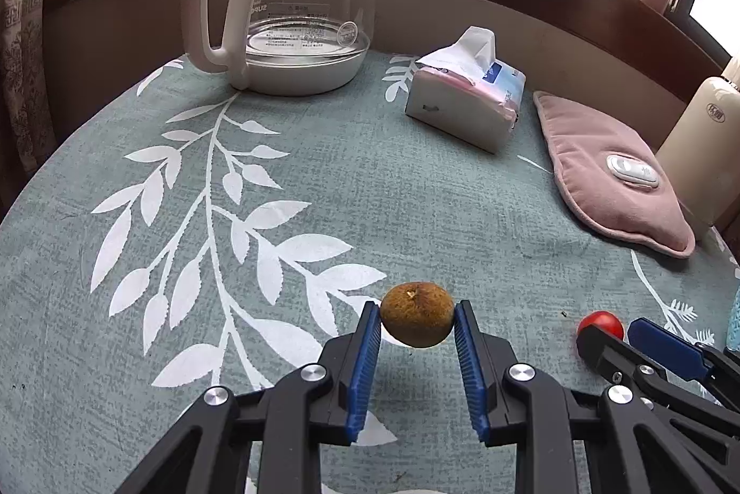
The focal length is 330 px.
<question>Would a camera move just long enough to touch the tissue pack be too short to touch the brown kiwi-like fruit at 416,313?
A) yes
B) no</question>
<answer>B</answer>
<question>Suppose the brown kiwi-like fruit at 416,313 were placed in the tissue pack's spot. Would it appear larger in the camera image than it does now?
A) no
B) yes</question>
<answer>A</answer>
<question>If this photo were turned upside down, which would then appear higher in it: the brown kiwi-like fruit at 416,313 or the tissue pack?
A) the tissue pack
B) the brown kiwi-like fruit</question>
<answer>B</answer>
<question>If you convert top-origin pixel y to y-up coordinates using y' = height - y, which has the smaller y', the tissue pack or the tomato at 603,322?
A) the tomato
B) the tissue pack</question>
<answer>A</answer>
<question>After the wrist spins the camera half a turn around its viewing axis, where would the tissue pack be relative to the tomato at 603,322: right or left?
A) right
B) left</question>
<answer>A</answer>
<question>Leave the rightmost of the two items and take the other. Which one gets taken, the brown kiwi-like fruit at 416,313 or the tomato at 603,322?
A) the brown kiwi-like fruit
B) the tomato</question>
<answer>A</answer>
